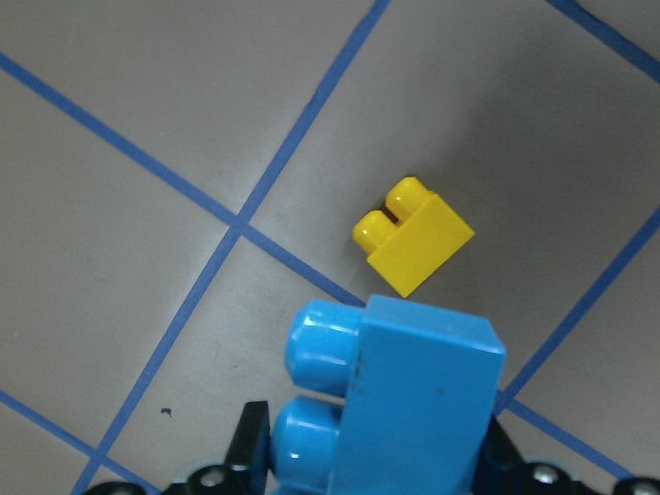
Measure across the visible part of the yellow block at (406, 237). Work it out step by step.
Physical size: about 6.3 cm
Endpoints: (374, 268), (444, 201)
Apparent size = sqrt((444 - 374)^2 + (268 - 201)^2) = 97 px
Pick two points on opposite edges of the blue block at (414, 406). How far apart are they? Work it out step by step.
Physical size: about 4.7 cm
Endpoints: (315, 390), (488, 418)
Apparent size = sqrt((488 - 315)^2 + (418 - 390)^2) = 175 px
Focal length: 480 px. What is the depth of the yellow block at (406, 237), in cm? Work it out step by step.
Depth = focal length * physical size / apparent size = 480 * 6.3 / 97 = 31.2 cm
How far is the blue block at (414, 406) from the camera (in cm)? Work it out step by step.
Depth = focal length * physical size / apparent size = 480 * 4.7 / 175 = 12.9 cm
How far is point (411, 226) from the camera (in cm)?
31.1
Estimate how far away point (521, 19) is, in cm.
30.8
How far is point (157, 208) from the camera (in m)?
0.354
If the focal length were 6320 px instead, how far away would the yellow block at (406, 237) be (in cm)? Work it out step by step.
Depth = focal length * physical size / apparent size = 6320 * 6.3 / 97 = 410.5 cm
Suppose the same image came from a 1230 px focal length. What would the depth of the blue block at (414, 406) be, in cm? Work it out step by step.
Depth = focal length * physical size / apparent size = 1230 * 4.7 / 175 = 33.0 cm
